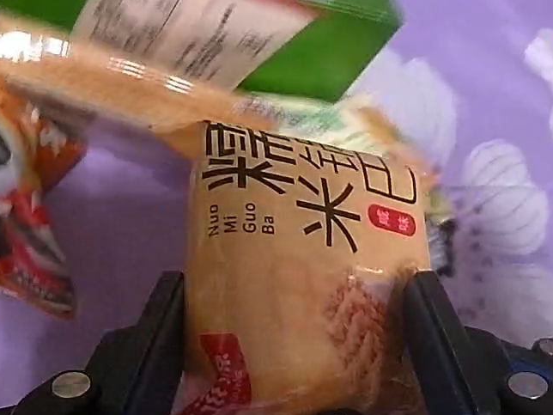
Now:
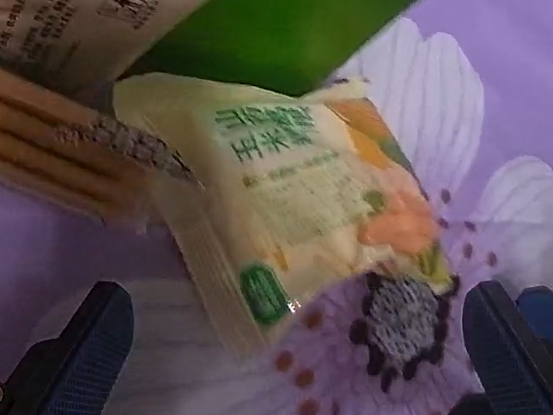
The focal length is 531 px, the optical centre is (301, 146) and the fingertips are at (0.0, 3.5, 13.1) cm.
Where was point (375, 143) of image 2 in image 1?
[387, 133]
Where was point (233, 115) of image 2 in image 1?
[294, 116]
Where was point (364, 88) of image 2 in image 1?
[368, 98]
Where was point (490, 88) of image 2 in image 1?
[459, 95]
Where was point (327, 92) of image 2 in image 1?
[346, 101]
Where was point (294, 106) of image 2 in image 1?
[329, 110]
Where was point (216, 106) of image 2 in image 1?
[285, 110]
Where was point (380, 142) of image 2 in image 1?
[390, 132]
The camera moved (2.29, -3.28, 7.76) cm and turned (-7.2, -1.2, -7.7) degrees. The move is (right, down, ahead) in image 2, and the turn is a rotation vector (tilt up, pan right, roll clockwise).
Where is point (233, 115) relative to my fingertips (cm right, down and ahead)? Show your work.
Same point in image 1: (294, 116)
Lens distortion: small
Corrected for the turn = (294, 116) rotated by (7.2, 1.2, 7.7) degrees = (314, 48)
Disparity in x = 314 - 233 = 81 px
Pixels from centre = 314 - 301 = 13 px
Depth = (focal length × move right - pixels from centre × move ahead) / disparity = (531 × 2.29 - 13 × 7.76) / 81 = (1215.99 - 100.88) / 81 = 1115.11 / 81 = 13.8 cm
Right of the camera = (x - centre x) × depth / focal length = (233 - 301) × 13.8 / 531 = -1.8 cm
Down from the camera = (y - centre y) × depth / focal length = (115 - 146) × 13.8 / 531 = -0.8 cm
From the fingertips = (right, down, depth) - fingertips = (-1.8, -0.8, 13.8) - (0.0, 3.5, 13.1) = (-1.8, -4.3, 0.7) cm
If I closed now, would that point be between the fingertips? no
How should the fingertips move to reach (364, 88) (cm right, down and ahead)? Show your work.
Same point in image 1: (368, 98)
Lens distortion: small
Corrected for the turn = (368, 98) rotated by (7.2, 1.2, 7.7) degrees = (391, 40)
Disparity in y = 40 - 88 = -48 px
Pixels from centre = 40 - 146 = -106 px
Depth = (focal length × move down - pixels from centre × move ahead) / disparity = (531 × (-3.28) - (-106) × 7.76) / (-48) = (-1741.68 - (-822.56)) / (-48) = -919.12 / (-48) = 19.1 cm
Right of the camera = (x - centre x) × depth / focal length = (364 - 301) × 19.1 / 531 = 2.3 cm
Down from the camera = (y - centre y) × depth / focal length = (88 - 146) × 19.1 / 531 = -2.1 cm
From the fingertips = (right, down, depth) - fingertips = (2.3, -2.1, 19.1) - (0.0, 3.5, 13.1) = (2.3, -5.6, 6.0) cm
If I closed now, would that point be between the fingertips? no
